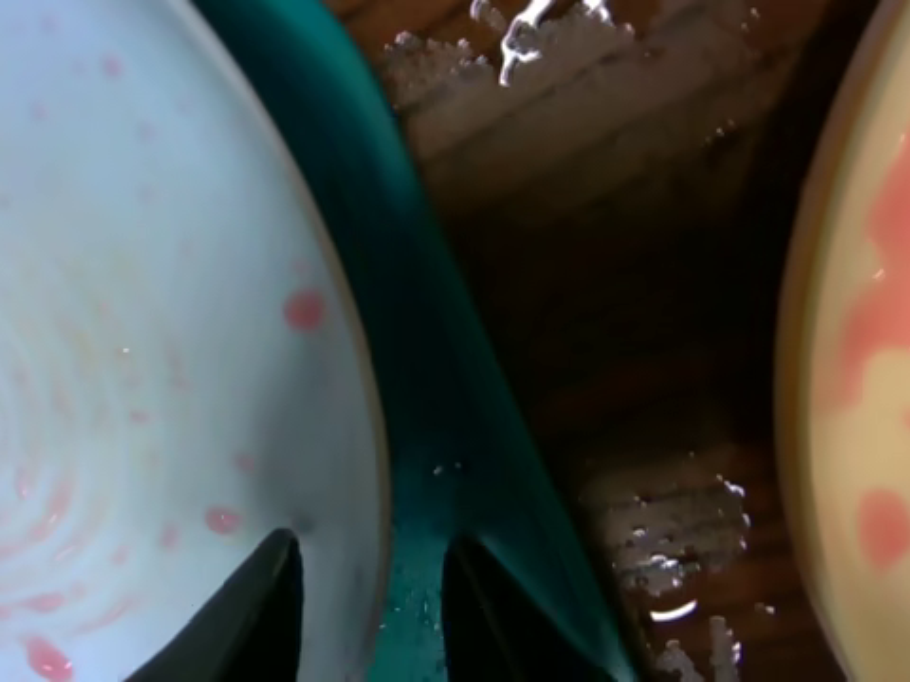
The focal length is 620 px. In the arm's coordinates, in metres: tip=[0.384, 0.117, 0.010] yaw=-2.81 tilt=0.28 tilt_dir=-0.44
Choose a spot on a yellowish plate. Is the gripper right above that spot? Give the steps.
Yellowish plate: pixel (907, 285)
Where the gripper would land: (372, 554)
Gap right in the image ≈ 0.067 m
Gap up in the image ≈ 0.045 m
Image right, in the arm's axes = (cos(yaw), sin(yaw)) = (cos(-2.81), sin(-2.81)) = (-0.946, -0.326)
Image up, in the arm's axes = (-sin(yaw), cos(yaw)) = (0.326, -0.946)
Move = gap right × image right + gap up × image up = 0.067 × (-0.946, -0.326) + 0.045 × (0.326, -0.946) = (-0.049, -0.064) m
New position = tip + move = (0.384, 0.117) + (-0.049, -0.064) = (0.335, 0.053) m
Distance to move = √((-0.049)² + (-0.064)²) = 0.081 m
Lined up (within 0.02 m)? 0.081 ≥ 0.02, so no
